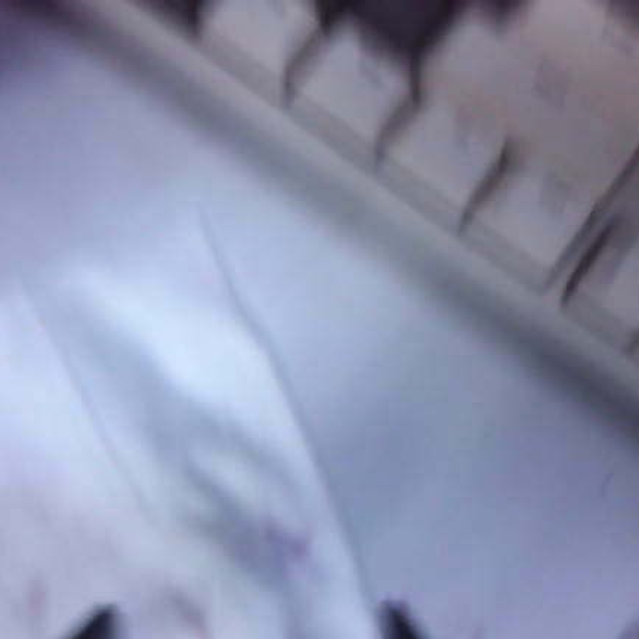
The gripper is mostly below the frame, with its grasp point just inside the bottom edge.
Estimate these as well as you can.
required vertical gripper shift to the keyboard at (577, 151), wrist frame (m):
up by 0.041
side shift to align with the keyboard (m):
right by 0.066
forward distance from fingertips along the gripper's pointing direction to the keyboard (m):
0.091
